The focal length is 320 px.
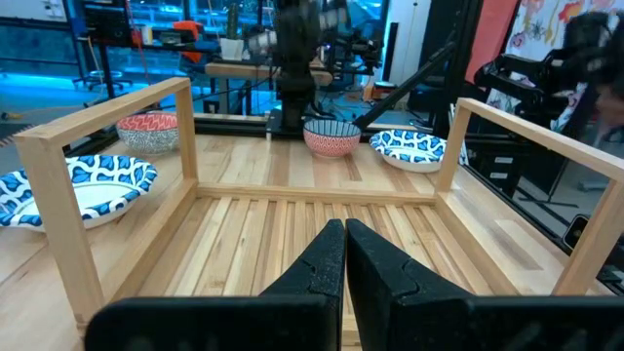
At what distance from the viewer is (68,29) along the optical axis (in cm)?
418.7

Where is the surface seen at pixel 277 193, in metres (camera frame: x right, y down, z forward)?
(-0.057, 0.022, 0.475)

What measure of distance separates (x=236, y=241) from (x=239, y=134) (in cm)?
41.4

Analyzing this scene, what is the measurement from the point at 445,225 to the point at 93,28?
488.8 cm

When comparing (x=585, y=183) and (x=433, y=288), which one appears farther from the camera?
(x=585, y=183)

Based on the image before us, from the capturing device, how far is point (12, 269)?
1.021ft

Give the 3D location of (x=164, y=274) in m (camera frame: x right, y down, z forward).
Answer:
(-0.154, 0.098, 0.321)

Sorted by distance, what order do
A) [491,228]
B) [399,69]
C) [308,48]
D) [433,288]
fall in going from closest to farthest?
[433,288]
[491,228]
[308,48]
[399,69]

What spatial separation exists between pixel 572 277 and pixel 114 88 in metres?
5.231

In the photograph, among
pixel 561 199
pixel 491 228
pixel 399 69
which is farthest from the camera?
pixel 399 69

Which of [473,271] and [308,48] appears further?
[308,48]

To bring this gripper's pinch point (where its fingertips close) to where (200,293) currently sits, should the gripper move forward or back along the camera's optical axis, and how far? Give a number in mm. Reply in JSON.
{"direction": "forward", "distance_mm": 191}

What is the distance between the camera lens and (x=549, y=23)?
2.635m

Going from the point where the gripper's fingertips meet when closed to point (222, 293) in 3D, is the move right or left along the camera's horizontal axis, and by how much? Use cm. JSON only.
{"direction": "left", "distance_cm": 9.9}

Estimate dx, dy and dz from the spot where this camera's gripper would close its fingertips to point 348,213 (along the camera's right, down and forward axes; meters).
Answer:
(0.038, 0.031, 0.348)

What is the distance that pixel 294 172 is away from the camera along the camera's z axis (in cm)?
57.2

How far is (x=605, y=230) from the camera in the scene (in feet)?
0.754

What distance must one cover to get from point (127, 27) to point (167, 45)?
0.475 metres

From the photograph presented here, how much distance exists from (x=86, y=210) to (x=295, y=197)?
26.1cm

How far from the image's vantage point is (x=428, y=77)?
0.714m

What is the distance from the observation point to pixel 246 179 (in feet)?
1.738

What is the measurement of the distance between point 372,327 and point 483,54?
3.963 metres

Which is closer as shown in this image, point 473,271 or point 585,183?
point 473,271

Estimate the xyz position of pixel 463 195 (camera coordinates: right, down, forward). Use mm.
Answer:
(249, 28, 528)

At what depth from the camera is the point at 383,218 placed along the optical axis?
1.480 ft

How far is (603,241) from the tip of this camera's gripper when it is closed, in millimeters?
240

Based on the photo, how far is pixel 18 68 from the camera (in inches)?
169.34
